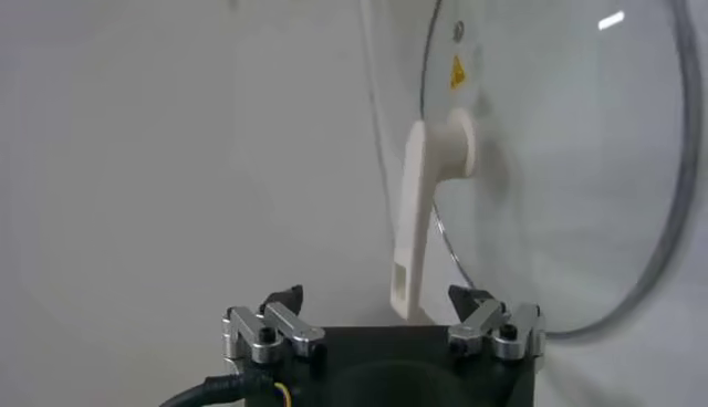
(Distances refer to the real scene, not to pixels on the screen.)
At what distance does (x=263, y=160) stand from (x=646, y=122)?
53.4 centimetres

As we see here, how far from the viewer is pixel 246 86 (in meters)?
0.600

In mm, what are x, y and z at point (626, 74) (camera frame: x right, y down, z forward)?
(132, -65, 177)

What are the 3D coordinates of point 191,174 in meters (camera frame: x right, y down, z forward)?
(-0.271, -0.054, 0.593)

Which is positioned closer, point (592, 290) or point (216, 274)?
point (592, 290)

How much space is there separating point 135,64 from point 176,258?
313 mm

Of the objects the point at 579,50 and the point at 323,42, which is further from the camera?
the point at 323,42

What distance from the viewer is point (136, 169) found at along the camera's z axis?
57.6 centimetres

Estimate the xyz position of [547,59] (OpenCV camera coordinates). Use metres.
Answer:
(0.119, -0.092, 0.226)

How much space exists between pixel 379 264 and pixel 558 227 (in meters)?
0.442

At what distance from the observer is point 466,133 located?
0.275 metres

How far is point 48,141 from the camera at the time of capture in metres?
0.548

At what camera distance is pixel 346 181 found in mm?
642

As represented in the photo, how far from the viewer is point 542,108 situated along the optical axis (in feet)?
0.774

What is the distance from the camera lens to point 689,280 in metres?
0.162

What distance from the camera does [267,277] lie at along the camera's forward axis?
0.627 meters

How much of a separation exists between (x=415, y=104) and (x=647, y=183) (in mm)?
309

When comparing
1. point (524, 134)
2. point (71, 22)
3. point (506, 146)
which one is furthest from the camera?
point (71, 22)

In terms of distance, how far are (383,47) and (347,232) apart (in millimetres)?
308

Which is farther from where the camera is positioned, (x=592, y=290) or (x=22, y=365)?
(x=22, y=365)

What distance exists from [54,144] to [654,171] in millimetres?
718

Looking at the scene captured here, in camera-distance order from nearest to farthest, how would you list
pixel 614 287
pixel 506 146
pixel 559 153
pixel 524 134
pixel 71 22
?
1. pixel 614 287
2. pixel 559 153
3. pixel 524 134
4. pixel 506 146
5. pixel 71 22

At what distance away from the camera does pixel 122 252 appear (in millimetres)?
581
